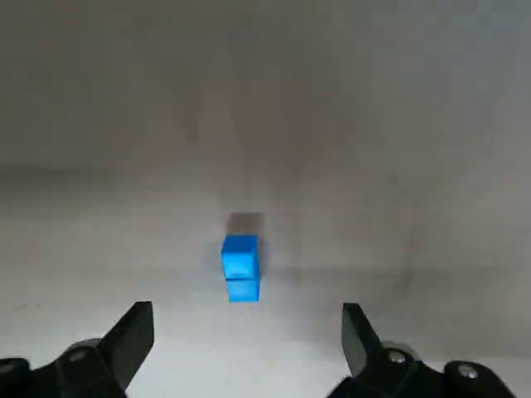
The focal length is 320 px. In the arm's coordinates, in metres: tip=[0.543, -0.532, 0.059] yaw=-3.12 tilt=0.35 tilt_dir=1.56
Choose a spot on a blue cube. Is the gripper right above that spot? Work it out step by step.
Blue cube: at (241, 267)
Spot straight below the gripper: (254, 263)
Offset right in the image ~ -0.007 m
Offset up in the image ~ -0.003 m
Image right, in the arm's axes = (cos(yaw), sin(yaw)) = (cos(-3.12), sin(-3.12)) = (-1.000, -0.022)
Image up, in the arm's axes = (-sin(yaw), cos(yaw)) = (0.022, -1.000)
Move = offset right * image right + offset up * image up = -0.007 * (-1.000, -0.022) + (-0.003) * (0.022, -1.000) = (0.007, 0.003) m
Goal = tip + move = (0.543, -0.532) + (0.007, 0.003) = (0.550, -0.529) m
Distance to move = sqrt(0.007**2 + 0.003**2) = 0.008 m
Lined up (within 0.02 m)? 0.008 < 0.02, so yes
